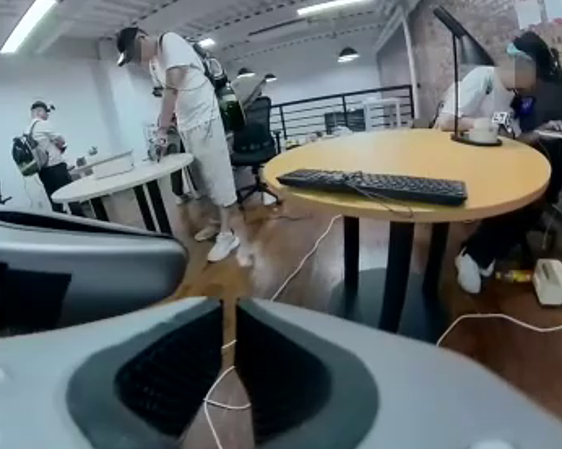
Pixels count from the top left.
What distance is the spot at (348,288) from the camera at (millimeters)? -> ~1393 mm
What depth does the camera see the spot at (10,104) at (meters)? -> ~1.856 m
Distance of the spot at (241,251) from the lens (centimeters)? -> ~188.3 cm
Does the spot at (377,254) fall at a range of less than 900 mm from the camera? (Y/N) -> N
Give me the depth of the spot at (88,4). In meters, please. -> ~1.558 m
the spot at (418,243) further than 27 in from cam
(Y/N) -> Y
